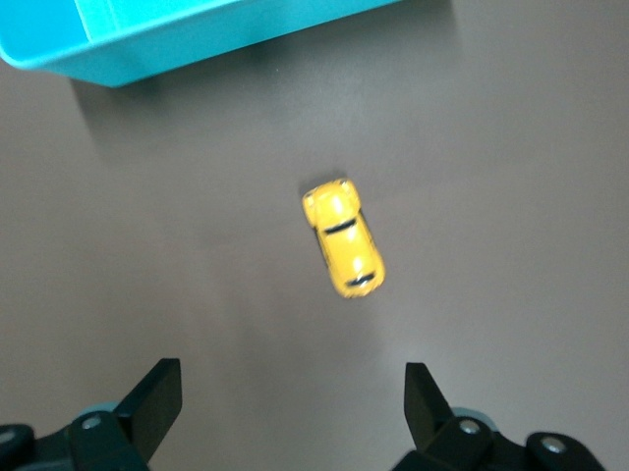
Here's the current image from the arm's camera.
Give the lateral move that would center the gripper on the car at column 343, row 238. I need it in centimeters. right: 3.2 cm
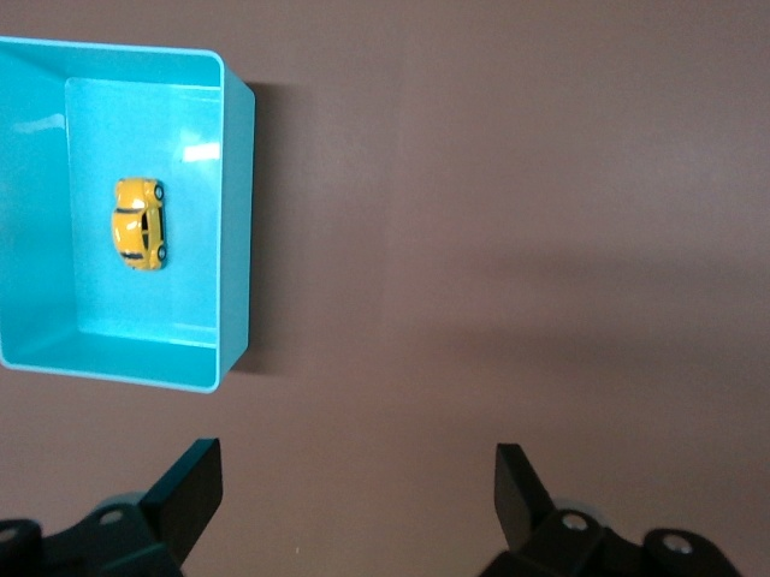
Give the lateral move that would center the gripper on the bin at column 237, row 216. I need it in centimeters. left: 14.8 cm
